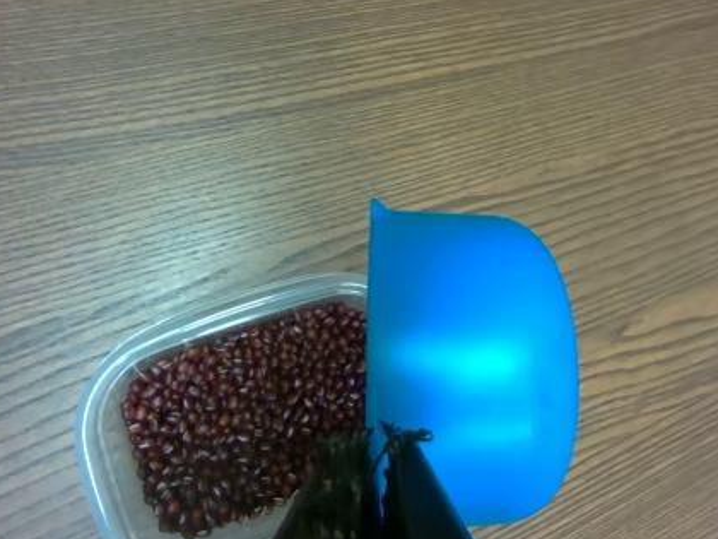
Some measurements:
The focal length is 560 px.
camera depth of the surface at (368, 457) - 8.2 cm
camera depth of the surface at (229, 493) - 28.1 cm
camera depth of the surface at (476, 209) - 36.5 cm
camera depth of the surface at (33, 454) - 28.9 cm
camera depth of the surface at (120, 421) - 25.9 cm
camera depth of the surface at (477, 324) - 10.6 cm
